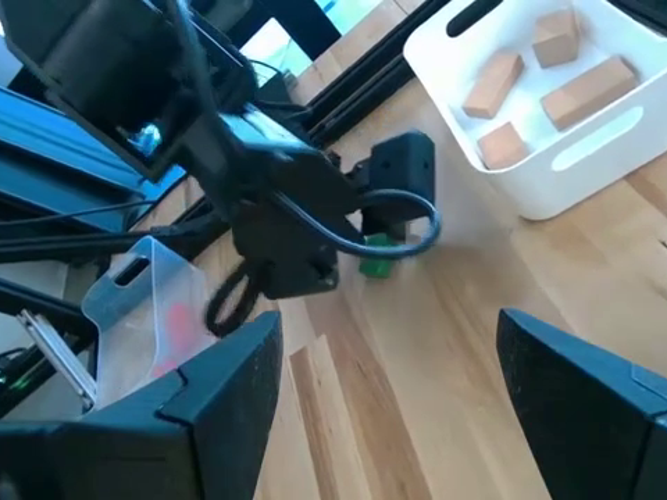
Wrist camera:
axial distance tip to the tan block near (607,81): 26.4 centimetres
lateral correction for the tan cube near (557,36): right
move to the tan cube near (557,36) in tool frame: 15.9 centimetres to the right, 9.1 centimetres up, 31.2 centimetres forward
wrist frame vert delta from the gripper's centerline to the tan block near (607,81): 5.7 centimetres up
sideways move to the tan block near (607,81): 18.2 centimetres to the right
